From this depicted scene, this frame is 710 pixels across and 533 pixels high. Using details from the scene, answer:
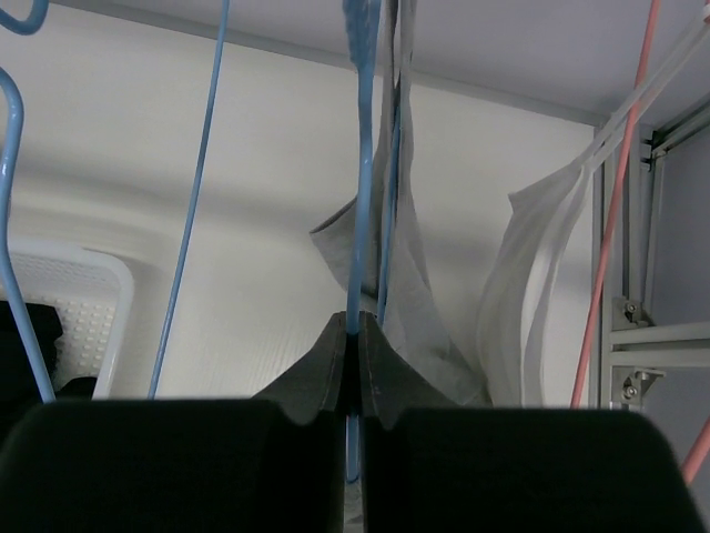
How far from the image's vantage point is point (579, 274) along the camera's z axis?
551mm

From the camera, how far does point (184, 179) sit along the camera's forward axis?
555mm

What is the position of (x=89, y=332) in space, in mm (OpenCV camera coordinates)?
(-315, 71, 506)

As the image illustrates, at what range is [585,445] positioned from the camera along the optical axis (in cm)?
3.2

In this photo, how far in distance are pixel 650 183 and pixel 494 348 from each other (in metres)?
0.45

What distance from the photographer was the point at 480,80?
0.59 meters

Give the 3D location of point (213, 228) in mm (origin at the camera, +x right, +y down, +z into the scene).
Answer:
(-179, -55, 543)

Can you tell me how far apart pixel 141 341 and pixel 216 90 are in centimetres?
34.3

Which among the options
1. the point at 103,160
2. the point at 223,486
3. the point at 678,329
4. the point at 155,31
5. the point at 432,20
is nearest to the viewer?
the point at 223,486

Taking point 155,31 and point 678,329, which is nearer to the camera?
point 678,329

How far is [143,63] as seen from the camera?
1.926ft

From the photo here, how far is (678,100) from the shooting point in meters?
0.56

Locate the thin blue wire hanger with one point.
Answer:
(365, 167)

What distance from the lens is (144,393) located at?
0.50 m

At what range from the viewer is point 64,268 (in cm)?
44.6

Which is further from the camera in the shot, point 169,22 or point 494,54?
point 169,22

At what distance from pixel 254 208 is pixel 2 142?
336mm

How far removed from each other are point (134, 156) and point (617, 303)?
0.63 metres
